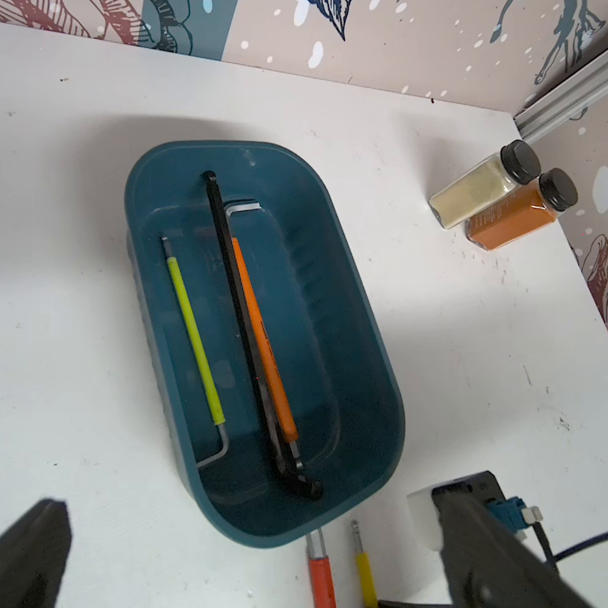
From the wrist camera view, how far is the teal storage box @ (356,355) from the fingertips, in centimeters?
23.5

Please estimate how far the yellow-green key @ (193,335) lies ahead of the gripper tips along its pointing axis. (in centimeters)
19.4

How far is the orange key @ (264,343) from the end effector fingertips, in centimeters?
22.4

Side offset from my fingertips to the yellow-green key @ (193,335), in centimeters? Use signs: + is left.
4.8

